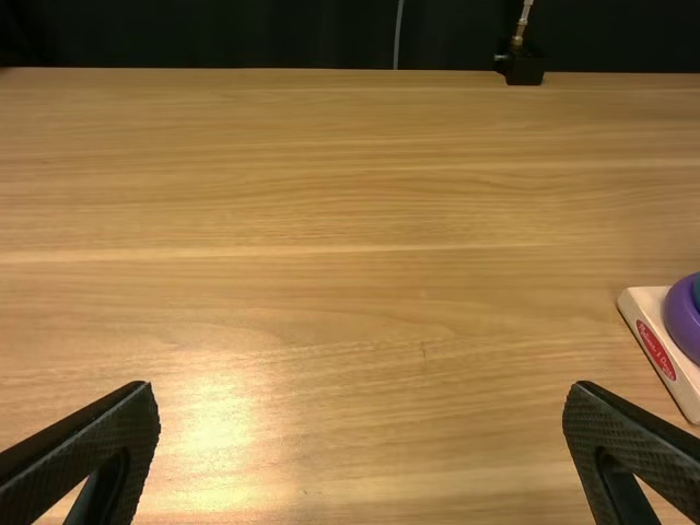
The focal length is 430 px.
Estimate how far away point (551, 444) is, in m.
0.211
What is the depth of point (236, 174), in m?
0.375
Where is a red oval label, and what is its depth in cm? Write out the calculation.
Pixel: (657, 352)
Endpoints: (637, 323), (675, 377)
Size in the image = sqrt((675 - 637)**2 + (377 - 323)**2) = 66 px
Physical size ~ 3.7 cm
Depth = focal length * physical size / size in the image = 430 * 3.7 / 66 = 24.1 cm
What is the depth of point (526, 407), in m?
0.225
